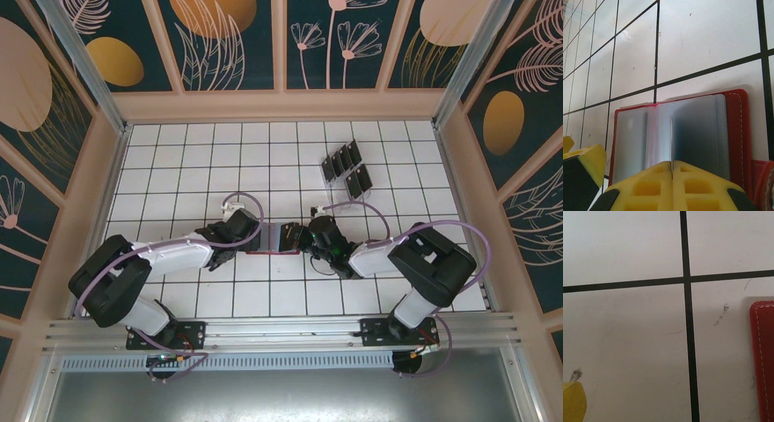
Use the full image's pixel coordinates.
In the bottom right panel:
**Question:** How much reach is still needed along the approach axis to get level with the card holder at pixel (x=767, y=373)?
**Answer:** About 2 centimetres, forward only.

